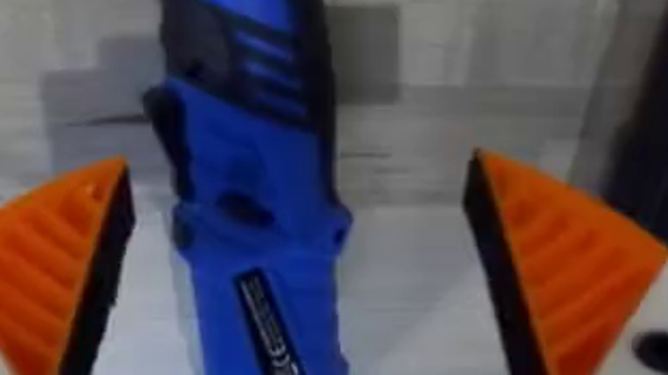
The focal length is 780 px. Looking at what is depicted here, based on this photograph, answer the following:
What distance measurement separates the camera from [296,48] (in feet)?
0.699

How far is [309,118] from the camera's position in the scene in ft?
0.732

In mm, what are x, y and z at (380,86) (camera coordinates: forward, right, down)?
(265, 15, -34)

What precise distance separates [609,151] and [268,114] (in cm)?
14.4

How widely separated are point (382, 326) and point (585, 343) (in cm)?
18.9

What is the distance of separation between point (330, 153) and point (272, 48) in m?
0.040

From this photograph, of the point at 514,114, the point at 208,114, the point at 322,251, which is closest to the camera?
the point at 208,114

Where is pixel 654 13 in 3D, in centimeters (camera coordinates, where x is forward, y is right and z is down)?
(27.6, 11.0, -6.0)

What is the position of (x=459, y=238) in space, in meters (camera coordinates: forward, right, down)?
(0.299, 0.046, 0.019)

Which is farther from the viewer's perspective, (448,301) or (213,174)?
(448,301)

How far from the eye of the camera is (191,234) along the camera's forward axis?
0.763 ft

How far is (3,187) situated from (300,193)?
0.100 meters

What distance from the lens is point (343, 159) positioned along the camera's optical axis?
27.3cm

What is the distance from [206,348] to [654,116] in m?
0.175

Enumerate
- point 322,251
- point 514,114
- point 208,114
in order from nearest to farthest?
point 208,114, point 322,251, point 514,114

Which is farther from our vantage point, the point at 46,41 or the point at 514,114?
the point at 514,114

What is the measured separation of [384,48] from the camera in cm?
25.9

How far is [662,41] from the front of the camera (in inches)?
11.01

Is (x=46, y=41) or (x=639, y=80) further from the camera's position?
(x=639, y=80)

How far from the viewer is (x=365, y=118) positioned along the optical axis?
0.269m

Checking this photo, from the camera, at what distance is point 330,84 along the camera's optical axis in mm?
229

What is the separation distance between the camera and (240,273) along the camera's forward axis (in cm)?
23.6

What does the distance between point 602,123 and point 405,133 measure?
0.074 m
